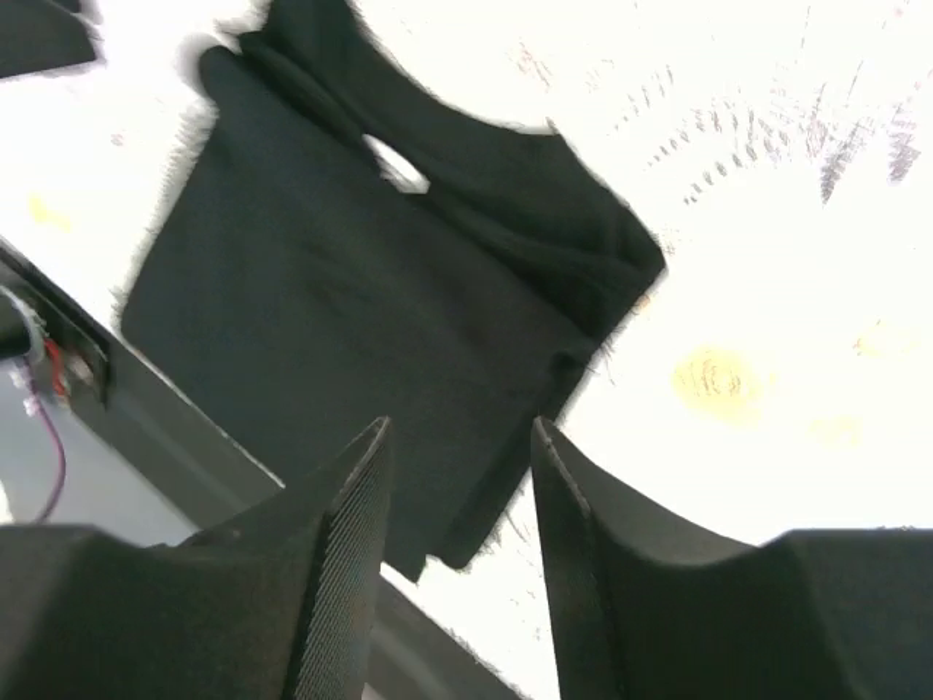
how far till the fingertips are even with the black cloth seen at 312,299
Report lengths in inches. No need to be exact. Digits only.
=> 6
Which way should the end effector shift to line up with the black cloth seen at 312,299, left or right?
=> left
